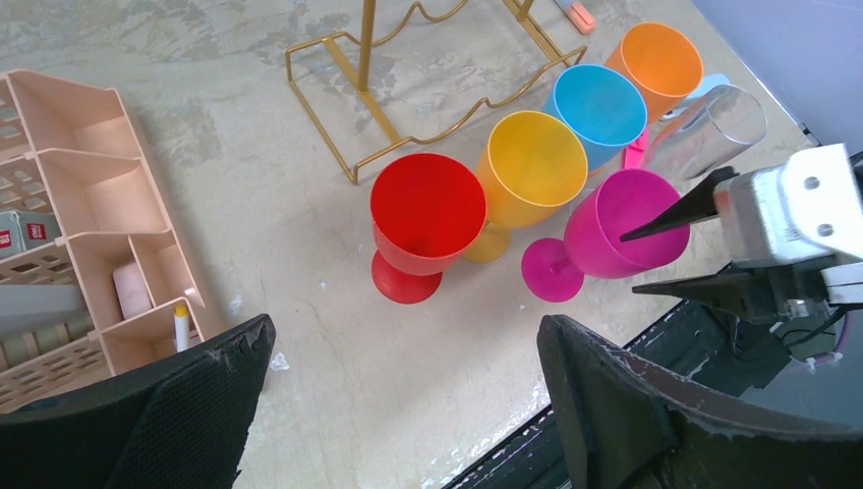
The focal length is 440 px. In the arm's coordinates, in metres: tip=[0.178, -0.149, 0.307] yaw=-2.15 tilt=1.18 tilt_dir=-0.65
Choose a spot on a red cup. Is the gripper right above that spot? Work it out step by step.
Red cup: pixel (429, 209)
Going straight down, the gripper lands at: (377, 375)
Offset right in the image ≈ 0.034 m
Offset up in the image ≈ 0.131 m
Image right, in the arm's axes = (cos(yaw), sin(yaw)) = (cos(-2.15), sin(-2.15)) = (-0.547, -0.837)
Image up, in the arm's axes = (-sin(yaw), cos(yaw)) = (0.837, -0.547)
Move = offset right * image right + offset up * image up = 0.034 * (-0.547, -0.837) + 0.131 * (0.837, -0.547) = (0.091, -0.100) m
New position = tip + move = (0.178, -0.149) + (0.091, -0.100) = (0.269, -0.249) m
Length of the move = sqrt(0.091^2 + (-0.100)^2) = 0.135 m
Lined up (within 0.02 m)? 0.135 >= 0.02, so no
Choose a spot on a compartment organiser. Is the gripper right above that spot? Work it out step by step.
Compartment organiser: pixel (100, 187)
Going straight down, the gripper lands at: (377, 375)
Offset right in the image ≈ -0.269 m
Offset up in the image ≈ 0.165 m
Image right, in the arm's axes = (cos(yaw), sin(yaw)) = (cos(-2.15), sin(-2.15)) = (-0.547, -0.837)
Image up, in the arm's axes = (-sin(yaw), cos(yaw)) = (0.837, -0.547)
Move = offset right * image right + offset up * image up = -0.269 * (-0.547, -0.837) + 0.165 * (0.837, -0.547) = (0.285, 0.135) m
New position = tip + move = (0.178, -0.149) + (0.285, 0.135) = (0.463, -0.014) m
Length of the move = sqrt(0.285^2 + 0.135^2) = 0.315 m
Lined up (within 0.02 m)? 0.315 >= 0.02, so no
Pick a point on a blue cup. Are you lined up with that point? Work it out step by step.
Blue cup: pixel (594, 101)
Going straight down, the gripper lands at: (377, 375)
Offset right in the image ≈ 0.185 m
Offset up in the image ≈ 0.240 m
Image right, in the arm's axes = (cos(yaw), sin(yaw)) = (cos(-2.15), sin(-2.15)) = (-0.547, -0.837)
Image up, in the arm's axes = (-sin(yaw), cos(yaw)) = (0.837, -0.547)
Move = offset right * image right + offset up * image up = 0.185 * (-0.547, -0.837) + 0.240 * (0.837, -0.547) = (0.100, -0.286) m
New position = tip + move = (0.178, -0.149) + (0.100, -0.286) = (0.278, -0.435) m
Length of the move = sqrt(0.100^2 + (-0.286)^2) = 0.303 m
Lined up (within 0.02 m)? 0.303 >= 0.02, so no
